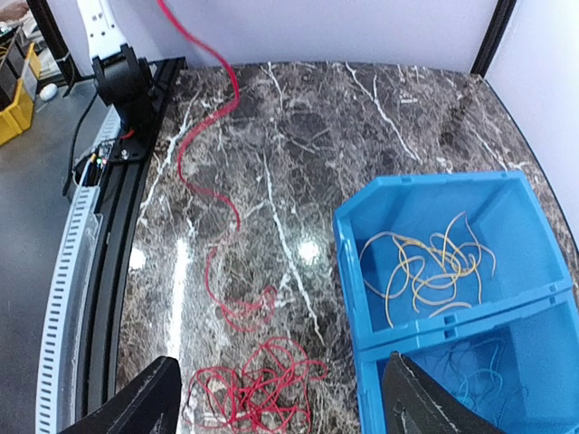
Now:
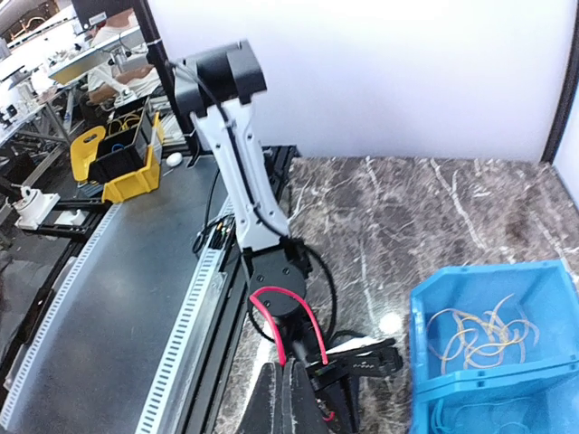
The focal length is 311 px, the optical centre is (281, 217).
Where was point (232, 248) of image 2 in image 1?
[108, 182]
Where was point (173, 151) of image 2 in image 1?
[48, 83]
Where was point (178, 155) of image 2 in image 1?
[53, 86]
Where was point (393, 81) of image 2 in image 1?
out of view
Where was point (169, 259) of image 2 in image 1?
[40, 208]
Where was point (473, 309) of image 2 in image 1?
[416, 232]
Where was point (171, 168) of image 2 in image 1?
[45, 102]
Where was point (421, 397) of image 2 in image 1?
[367, 354]
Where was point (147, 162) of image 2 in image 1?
[15, 98]
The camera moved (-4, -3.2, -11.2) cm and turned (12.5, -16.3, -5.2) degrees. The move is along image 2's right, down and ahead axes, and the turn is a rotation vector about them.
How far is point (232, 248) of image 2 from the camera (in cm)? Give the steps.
Match in image 1: (108, 182)
Lens distortion: too large to triangulate
Estimated depth ≈ 60.8 cm
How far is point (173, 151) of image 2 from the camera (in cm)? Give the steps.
Match in image 1: (48, 83)
Lens distortion: too large to triangulate
Estimated depth ≈ 93.5 cm
